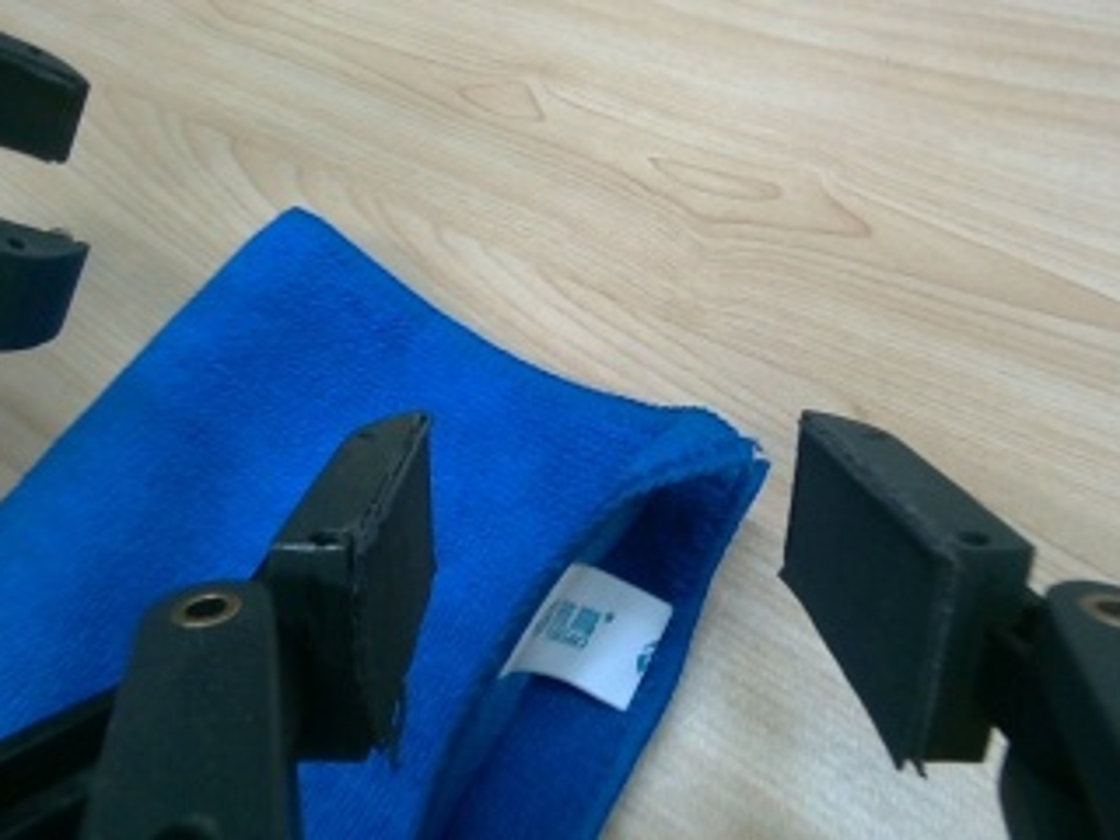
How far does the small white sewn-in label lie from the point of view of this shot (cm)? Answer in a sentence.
The small white sewn-in label appears at a camera distance of 12.9 cm.

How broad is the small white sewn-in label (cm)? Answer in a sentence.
The small white sewn-in label has a width of 1.8 cm.

